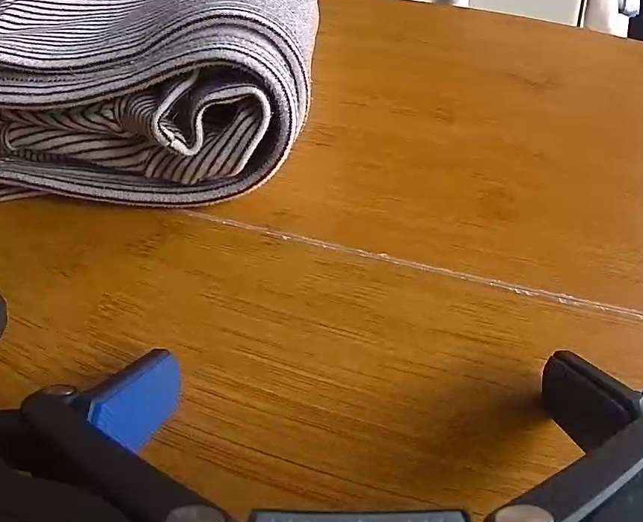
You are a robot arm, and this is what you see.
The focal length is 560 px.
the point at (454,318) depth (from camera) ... 17.1 cm.
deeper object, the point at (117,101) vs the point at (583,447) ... The point at (117,101).
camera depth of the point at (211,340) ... 17.0 cm.
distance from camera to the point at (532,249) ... 19.0 cm.
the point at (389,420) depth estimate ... 14.8 cm.
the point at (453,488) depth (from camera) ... 13.2 cm.
